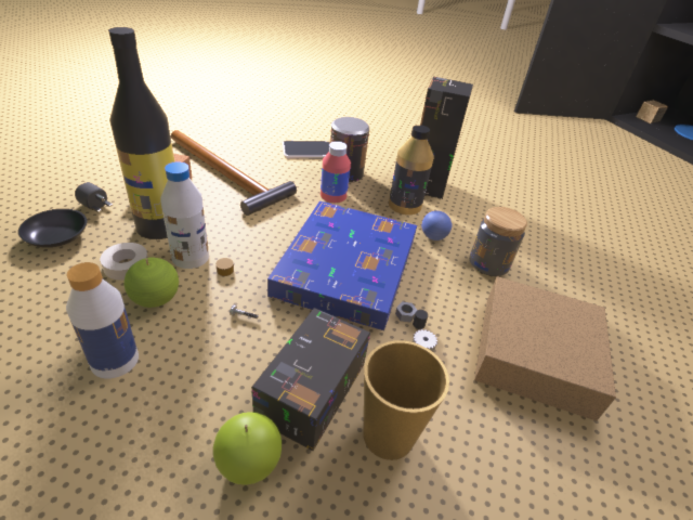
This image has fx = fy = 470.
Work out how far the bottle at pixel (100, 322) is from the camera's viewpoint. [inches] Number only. 19.3
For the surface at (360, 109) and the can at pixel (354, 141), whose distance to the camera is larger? surface at (360, 109)
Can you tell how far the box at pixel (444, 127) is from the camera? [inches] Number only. 32.9
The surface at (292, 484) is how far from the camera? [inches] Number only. 18.7
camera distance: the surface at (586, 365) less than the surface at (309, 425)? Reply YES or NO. NO.
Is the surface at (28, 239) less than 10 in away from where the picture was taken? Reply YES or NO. NO.
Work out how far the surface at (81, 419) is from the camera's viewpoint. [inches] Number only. 20.0
